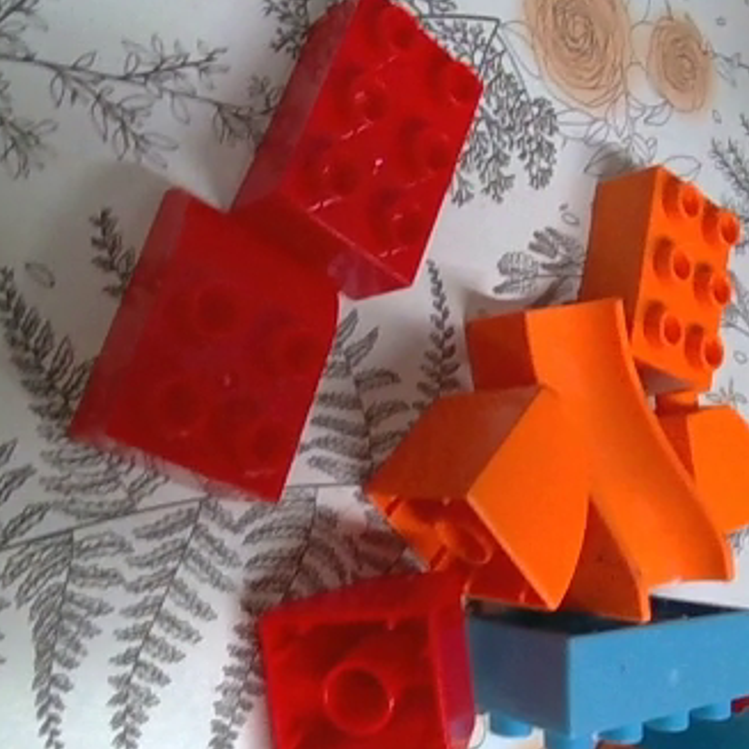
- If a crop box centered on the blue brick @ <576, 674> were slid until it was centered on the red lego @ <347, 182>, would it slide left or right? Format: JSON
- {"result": "left"}
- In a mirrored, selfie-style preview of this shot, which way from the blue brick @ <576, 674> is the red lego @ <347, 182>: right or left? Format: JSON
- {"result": "right"}
